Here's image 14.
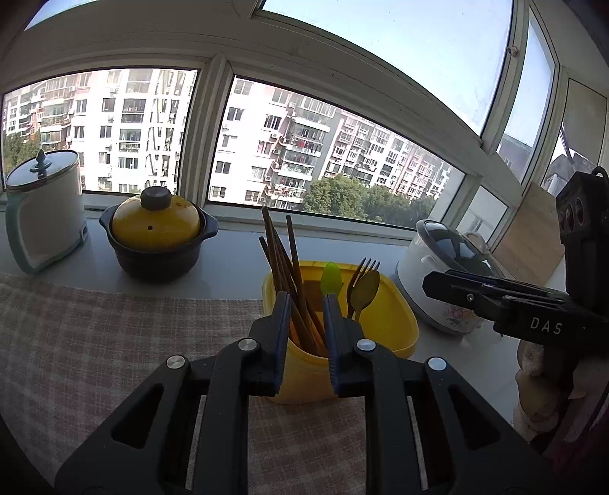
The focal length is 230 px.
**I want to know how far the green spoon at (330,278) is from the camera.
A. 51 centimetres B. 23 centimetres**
B

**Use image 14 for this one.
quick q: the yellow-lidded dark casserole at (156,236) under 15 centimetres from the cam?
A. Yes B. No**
B

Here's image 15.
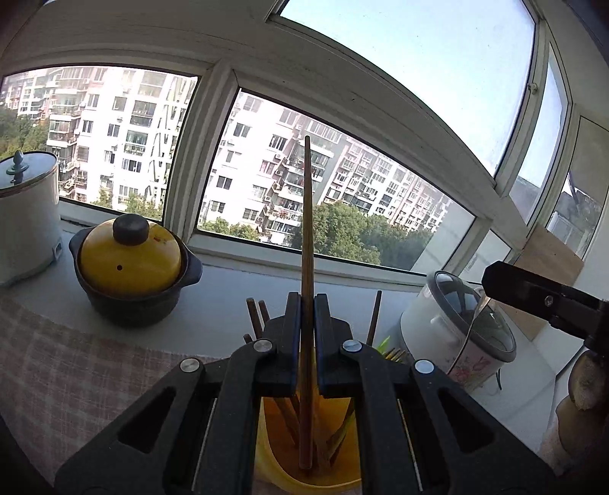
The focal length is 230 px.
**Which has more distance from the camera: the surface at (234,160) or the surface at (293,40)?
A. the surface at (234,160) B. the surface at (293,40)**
A

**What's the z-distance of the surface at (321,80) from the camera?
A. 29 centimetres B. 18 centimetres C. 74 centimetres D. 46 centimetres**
A

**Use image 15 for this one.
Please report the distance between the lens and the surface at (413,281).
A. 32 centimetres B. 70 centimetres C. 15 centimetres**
B

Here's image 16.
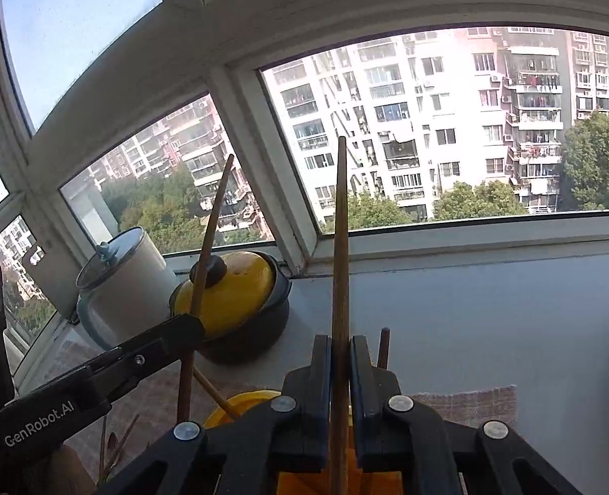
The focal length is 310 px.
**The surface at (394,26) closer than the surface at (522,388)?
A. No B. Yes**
A

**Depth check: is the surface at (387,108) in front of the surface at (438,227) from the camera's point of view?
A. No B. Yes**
B

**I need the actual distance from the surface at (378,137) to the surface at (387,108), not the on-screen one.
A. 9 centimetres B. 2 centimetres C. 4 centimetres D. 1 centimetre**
C

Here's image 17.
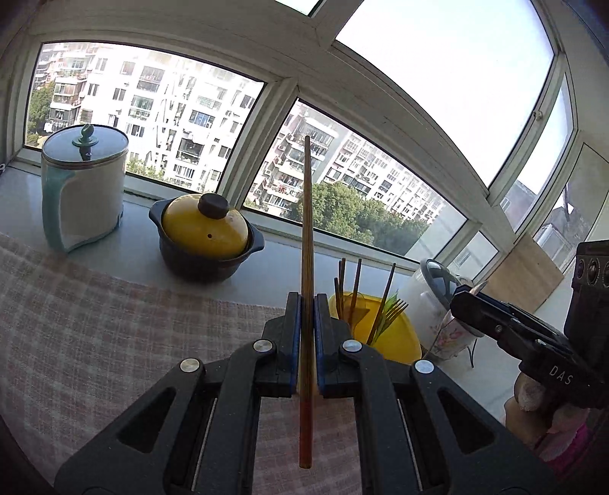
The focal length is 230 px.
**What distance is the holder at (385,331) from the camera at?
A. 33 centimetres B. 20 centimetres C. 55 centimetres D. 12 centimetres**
A

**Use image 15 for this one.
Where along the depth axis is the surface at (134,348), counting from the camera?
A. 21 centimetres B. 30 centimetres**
A

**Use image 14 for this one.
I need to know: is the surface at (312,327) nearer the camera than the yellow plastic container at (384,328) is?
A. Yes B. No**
A

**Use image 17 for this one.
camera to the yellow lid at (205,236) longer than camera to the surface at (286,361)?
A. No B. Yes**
B

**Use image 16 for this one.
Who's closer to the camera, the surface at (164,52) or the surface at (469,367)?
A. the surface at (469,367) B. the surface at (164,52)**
A

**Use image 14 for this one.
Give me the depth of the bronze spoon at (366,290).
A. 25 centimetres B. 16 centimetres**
A

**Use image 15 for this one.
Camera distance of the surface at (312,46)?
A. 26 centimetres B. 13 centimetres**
A

